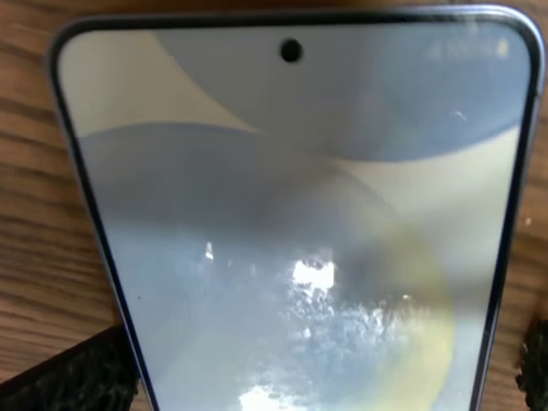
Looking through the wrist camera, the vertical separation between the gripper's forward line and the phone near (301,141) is 2.0 inches up.
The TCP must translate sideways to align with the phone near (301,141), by 0.2 inches to the left.
